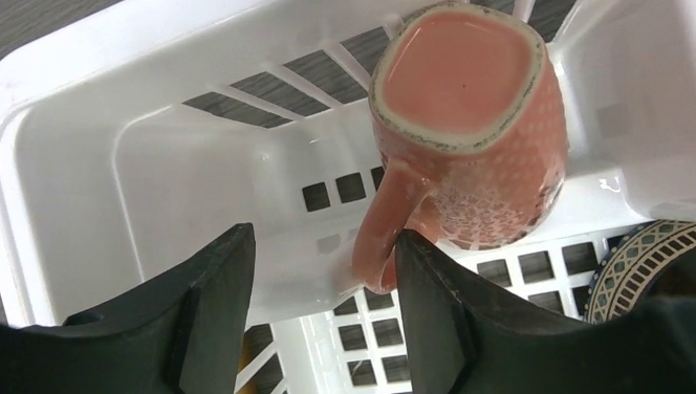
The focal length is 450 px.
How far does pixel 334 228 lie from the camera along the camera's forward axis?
24.3 centimetres

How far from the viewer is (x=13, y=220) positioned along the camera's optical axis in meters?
0.129

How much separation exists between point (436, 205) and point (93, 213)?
114 millimetres

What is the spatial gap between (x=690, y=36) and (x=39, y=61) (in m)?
0.178

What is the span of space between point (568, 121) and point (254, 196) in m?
0.159

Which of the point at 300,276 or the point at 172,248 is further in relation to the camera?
the point at 172,248

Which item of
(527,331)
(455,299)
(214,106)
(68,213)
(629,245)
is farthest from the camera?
(629,245)

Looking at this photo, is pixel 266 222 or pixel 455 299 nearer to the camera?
pixel 455 299

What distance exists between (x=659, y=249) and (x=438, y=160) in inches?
4.84

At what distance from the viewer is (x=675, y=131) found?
139 millimetres

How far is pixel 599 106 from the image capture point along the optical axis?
185mm

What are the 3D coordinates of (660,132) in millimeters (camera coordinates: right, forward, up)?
(101, 148, 21)

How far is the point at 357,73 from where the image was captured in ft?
0.542

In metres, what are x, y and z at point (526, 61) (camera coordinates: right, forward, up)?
(0.045, 0.115, 0.035)

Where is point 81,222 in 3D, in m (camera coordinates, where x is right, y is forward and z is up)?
(-0.088, 0.145, -0.008)

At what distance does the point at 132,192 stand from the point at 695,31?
7.21 inches

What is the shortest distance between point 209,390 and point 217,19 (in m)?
0.084

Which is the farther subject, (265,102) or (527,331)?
(265,102)

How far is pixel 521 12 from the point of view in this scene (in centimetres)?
14.0

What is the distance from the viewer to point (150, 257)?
0.168 metres

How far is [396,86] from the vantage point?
125 millimetres

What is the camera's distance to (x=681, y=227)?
187 mm

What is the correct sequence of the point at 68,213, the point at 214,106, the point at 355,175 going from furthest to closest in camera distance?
the point at 355,175 → the point at 214,106 → the point at 68,213
